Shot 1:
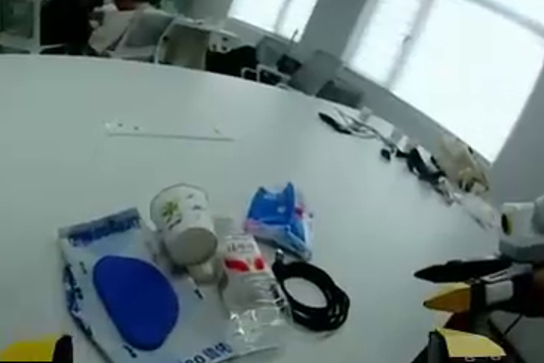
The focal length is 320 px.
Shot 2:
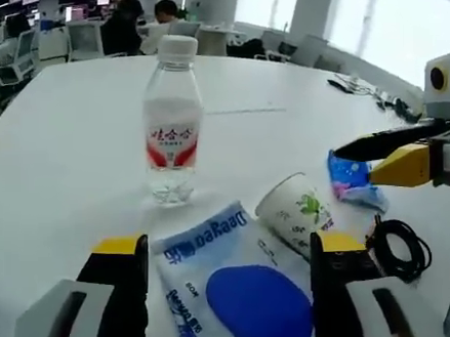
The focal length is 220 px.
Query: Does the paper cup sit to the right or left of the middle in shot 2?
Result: Right
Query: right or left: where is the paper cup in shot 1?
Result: Left
